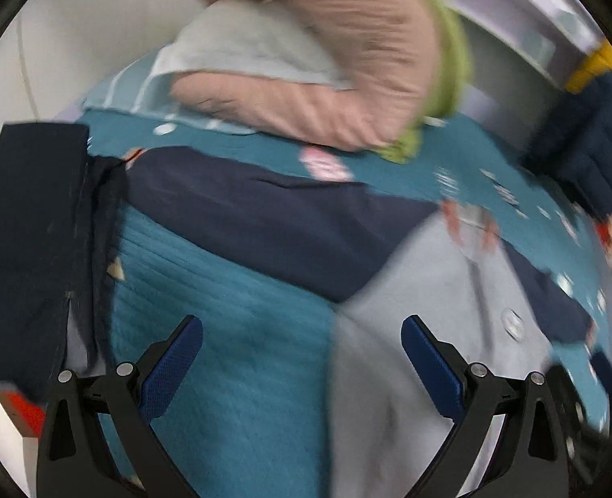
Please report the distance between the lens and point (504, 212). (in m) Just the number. 0.485
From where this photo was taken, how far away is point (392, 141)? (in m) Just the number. 0.383
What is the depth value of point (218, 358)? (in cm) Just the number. 21.0
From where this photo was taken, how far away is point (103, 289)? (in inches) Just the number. 8.6
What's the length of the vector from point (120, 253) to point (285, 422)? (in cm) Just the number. 27.1
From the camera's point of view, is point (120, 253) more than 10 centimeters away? yes
